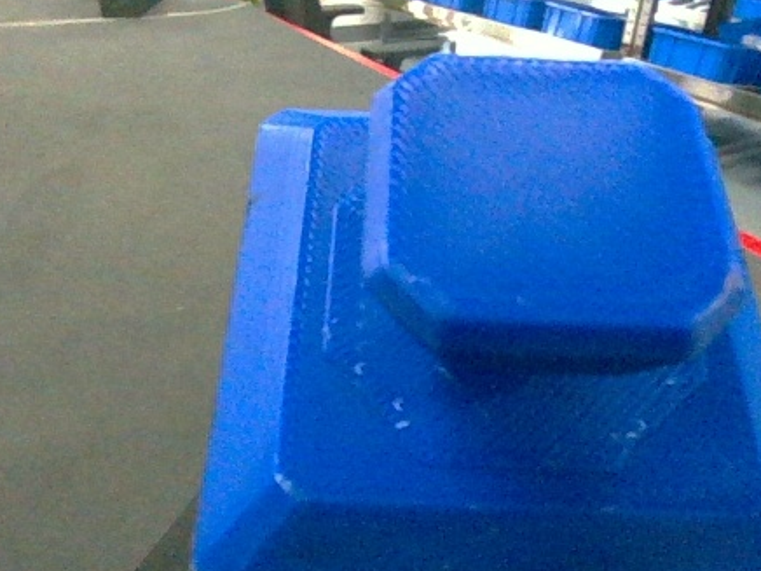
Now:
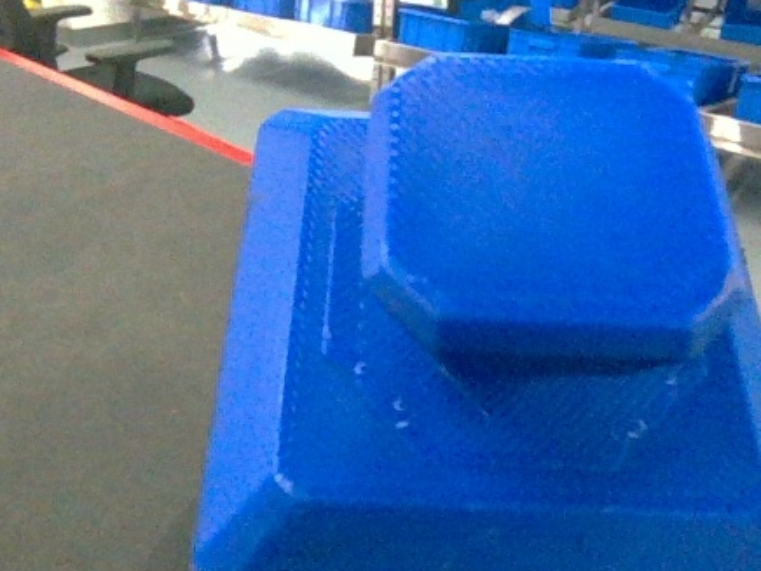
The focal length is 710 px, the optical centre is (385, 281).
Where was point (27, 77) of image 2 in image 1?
[347, 62]
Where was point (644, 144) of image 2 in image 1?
on the gripper
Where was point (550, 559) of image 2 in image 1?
on the gripper
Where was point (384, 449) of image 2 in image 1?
on the gripper
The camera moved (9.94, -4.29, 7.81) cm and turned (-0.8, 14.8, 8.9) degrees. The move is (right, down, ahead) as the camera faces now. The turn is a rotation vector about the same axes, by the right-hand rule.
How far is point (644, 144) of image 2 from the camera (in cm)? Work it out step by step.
In image 1: it moves with the camera, so can't triangulate
Depth by eye: about 6.3 cm
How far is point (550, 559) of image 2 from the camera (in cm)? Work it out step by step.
In image 1: it moves with the camera, so can't triangulate
Depth by eye: about 6.1 cm
